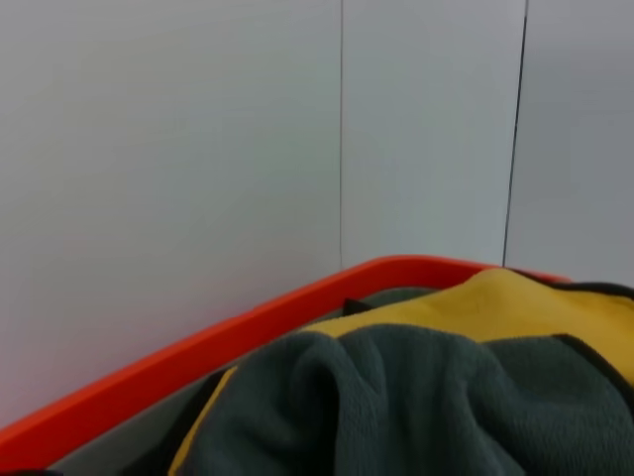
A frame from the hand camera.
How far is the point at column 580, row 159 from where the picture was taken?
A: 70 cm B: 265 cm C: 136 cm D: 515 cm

A

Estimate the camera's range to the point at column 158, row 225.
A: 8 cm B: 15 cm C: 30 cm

C

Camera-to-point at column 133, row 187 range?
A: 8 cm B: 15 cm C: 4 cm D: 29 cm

D

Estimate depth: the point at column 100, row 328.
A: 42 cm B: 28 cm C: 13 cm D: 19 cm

B

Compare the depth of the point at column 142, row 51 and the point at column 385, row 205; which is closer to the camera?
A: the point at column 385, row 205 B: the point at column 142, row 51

B

